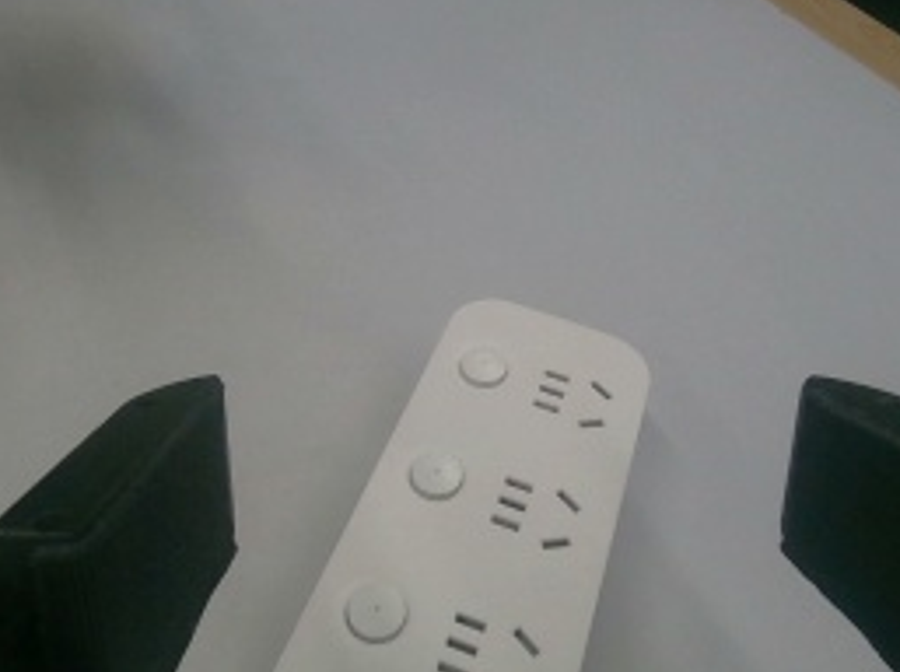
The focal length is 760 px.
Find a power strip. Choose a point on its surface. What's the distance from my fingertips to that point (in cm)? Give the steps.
Where the fingertips would meet: pixel (482, 415), depth ≈ 11.2 cm
Power strip: pixel (453, 565), depth ≈ 19.6 cm
Forward = object depth − fingertip depth = 19.6 − 11.2 = 8.4 cm
Right of the fingertips ≈ -0.1 cm
Down from the fingertips ≈ 4.4 cm
Total distance = √(forward² + right² + down²) = √(8.4² + (-0.1)² + 4.4²) = 9.5 cm
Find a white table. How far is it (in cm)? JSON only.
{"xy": [418, 145], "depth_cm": 36.6}
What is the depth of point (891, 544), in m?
0.081
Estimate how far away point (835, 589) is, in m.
0.091
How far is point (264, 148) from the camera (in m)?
0.352
